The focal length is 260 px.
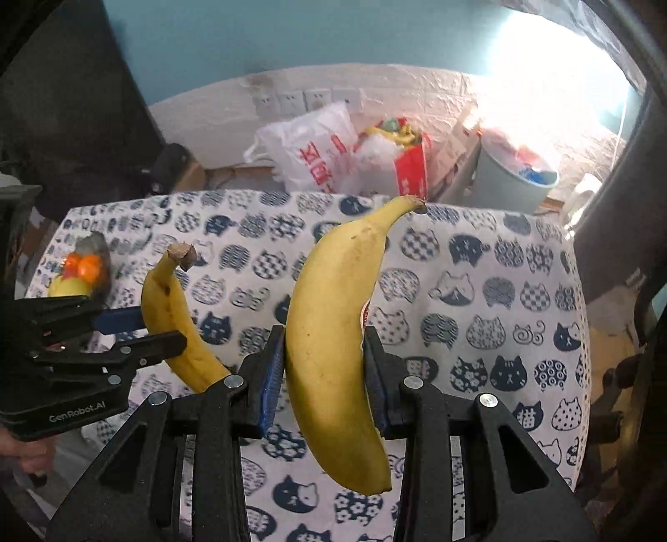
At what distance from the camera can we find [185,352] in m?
0.16

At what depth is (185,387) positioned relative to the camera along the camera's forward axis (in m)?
0.22

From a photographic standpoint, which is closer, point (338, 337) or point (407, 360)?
point (338, 337)

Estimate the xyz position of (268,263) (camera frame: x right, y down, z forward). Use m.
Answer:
(-0.060, -0.007, 0.284)

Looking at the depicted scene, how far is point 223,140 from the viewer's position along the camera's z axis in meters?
0.84

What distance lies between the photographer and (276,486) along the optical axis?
0.519 feet

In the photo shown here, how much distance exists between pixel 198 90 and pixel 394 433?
1002 mm

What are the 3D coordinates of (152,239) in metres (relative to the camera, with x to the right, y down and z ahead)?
(-0.240, -0.042, 0.306)

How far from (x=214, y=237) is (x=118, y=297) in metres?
0.17

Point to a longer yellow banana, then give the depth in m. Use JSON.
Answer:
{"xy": [333, 334], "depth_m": 0.099}

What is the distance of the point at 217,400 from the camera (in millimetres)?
67

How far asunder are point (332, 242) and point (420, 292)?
16.3 centimetres

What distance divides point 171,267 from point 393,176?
54.0 centimetres

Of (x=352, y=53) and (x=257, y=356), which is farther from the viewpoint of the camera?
(x=352, y=53)

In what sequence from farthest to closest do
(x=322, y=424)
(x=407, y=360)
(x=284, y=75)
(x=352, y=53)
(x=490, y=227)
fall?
(x=284, y=75), (x=352, y=53), (x=490, y=227), (x=407, y=360), (x=322, y=424)

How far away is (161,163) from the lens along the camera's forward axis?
2.616 ft

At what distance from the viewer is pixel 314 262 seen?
116 mm

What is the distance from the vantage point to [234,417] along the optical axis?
0.06 meters
